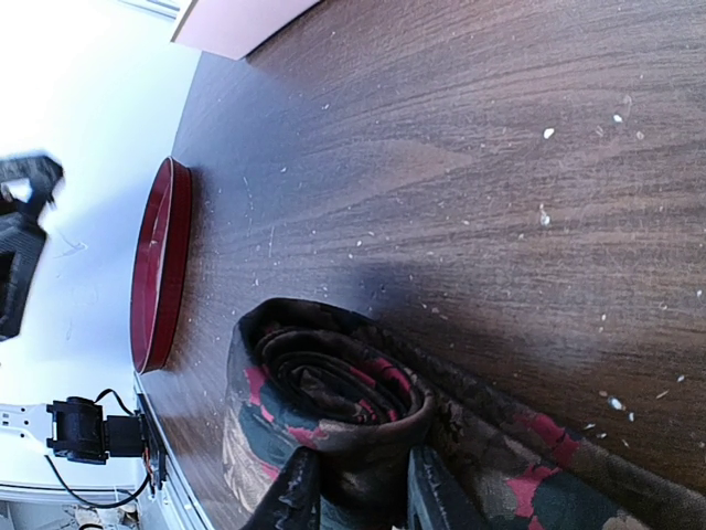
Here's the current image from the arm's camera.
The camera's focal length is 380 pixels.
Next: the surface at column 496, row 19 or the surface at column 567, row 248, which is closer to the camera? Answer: The surface at column 567, row 248.
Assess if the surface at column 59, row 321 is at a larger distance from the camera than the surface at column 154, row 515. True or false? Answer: True.
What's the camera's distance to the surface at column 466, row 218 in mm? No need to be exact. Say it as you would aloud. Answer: One hundred fifteen millimetres.
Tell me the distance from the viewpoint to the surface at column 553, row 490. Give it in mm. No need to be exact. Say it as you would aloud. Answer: Sixty-eight millimetres.
